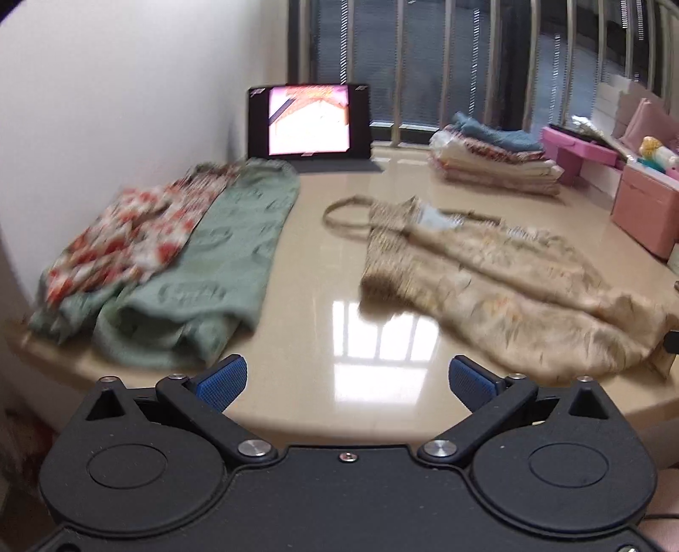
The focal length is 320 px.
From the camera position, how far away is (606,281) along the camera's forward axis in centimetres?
29.9

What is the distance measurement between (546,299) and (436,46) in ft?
2.497

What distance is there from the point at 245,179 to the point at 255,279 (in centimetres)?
28.9

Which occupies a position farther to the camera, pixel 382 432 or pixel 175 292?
pixel 175 292

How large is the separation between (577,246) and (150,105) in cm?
66.5

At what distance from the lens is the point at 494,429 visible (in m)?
0.065

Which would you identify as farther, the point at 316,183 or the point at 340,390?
the point at 316,183

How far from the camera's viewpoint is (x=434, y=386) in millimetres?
192

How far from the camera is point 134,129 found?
331mm

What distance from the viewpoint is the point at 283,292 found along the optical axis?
269 millimetres

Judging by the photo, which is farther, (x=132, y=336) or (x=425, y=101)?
(x=425, y=101)

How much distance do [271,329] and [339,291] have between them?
0.071 metres

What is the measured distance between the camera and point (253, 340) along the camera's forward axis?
221mm

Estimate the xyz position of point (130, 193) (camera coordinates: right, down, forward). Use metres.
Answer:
(-0.287, -0.113, 0.334)

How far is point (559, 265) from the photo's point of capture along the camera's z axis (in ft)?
0.948

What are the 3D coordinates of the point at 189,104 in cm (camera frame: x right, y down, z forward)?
(-28.5, -31.3, 45.1)

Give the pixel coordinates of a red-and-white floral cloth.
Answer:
(127, 242)

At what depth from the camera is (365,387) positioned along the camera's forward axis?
191 millimetres
